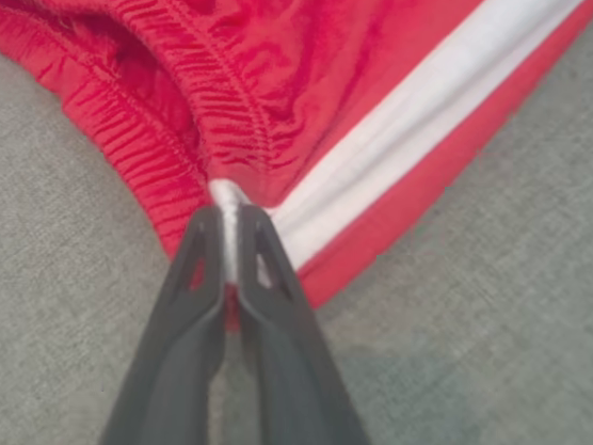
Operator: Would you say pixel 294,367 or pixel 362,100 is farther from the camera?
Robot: Pixel 362,100.
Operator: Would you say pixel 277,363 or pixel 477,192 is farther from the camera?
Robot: Pixel 477,192.
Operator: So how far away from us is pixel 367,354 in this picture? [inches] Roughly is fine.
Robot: ~5 in.
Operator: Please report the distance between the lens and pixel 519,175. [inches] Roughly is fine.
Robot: ~5 in.
